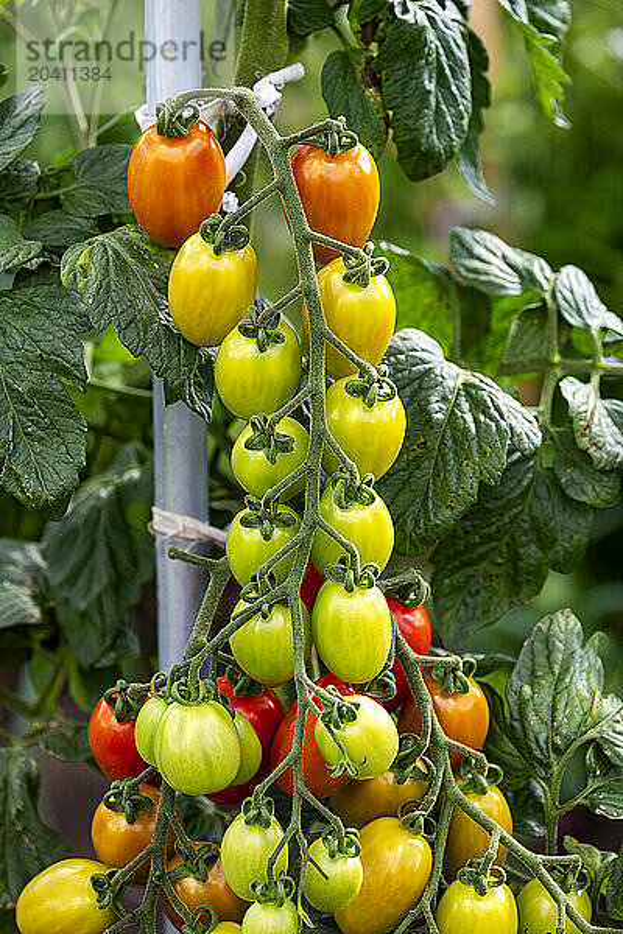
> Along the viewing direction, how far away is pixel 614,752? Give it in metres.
I'd estimate 0.590 metres.
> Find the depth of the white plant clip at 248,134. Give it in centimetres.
57.3 centimetres.
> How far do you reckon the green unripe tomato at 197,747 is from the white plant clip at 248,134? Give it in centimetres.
Best guess: 21.4 centimetres.
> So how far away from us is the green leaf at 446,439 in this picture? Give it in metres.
The depth is 0.605 metres.
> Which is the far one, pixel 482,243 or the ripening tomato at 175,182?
Pixel 482,243 sits farther back.
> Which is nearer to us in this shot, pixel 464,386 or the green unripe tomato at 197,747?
It's the green unripe tomato at 197,747.
